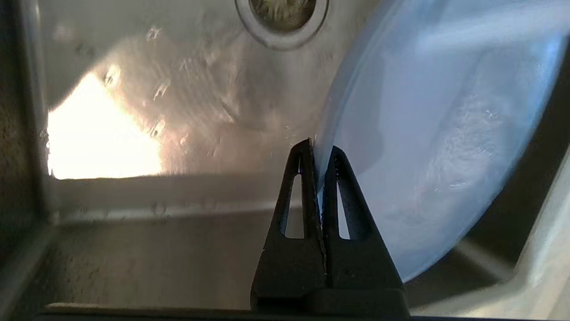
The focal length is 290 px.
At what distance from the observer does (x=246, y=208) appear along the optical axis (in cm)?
37.7

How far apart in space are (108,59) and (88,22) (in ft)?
0.105

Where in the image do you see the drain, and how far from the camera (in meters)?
(281,17), 0.326 meters

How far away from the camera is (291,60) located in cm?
34.6

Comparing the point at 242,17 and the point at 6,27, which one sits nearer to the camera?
the point at 6,27

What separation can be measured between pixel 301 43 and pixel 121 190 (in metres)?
0.264

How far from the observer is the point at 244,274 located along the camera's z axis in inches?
11.49

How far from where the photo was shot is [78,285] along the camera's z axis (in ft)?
0.788

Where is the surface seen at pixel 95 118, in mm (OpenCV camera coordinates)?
(-190, -45, 281)

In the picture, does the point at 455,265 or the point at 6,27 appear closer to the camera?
the point at 6,27

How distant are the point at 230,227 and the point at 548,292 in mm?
432

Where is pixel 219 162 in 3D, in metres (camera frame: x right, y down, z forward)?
(-0.082, -0.002, 0.350)

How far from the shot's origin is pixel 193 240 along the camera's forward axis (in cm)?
31.6

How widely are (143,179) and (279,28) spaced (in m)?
0.228

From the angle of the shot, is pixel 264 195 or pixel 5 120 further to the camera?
pixel 264 195

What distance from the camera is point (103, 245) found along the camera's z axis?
282mm

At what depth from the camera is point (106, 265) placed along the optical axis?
264mm

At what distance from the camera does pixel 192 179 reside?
0.341m
